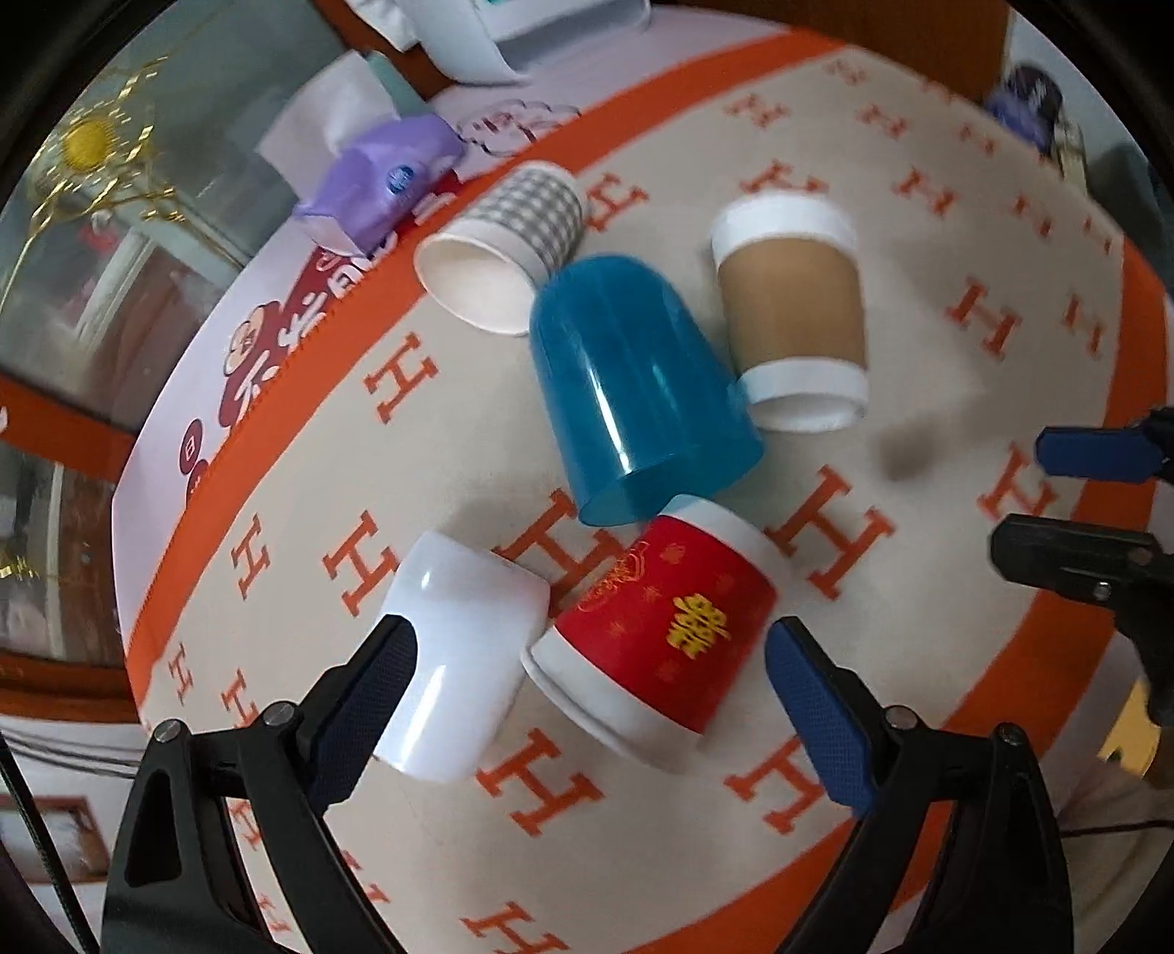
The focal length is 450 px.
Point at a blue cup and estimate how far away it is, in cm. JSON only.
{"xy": [650, 419], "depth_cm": 14.1}
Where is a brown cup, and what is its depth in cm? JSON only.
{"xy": [784, 249], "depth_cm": 13.9}
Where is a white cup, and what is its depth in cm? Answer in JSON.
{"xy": [475, 607], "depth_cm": 15.4}
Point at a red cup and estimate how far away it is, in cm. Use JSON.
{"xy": [646, 657], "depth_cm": 12.1}
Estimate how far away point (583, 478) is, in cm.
15.2
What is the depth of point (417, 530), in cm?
22.5
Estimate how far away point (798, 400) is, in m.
0.164
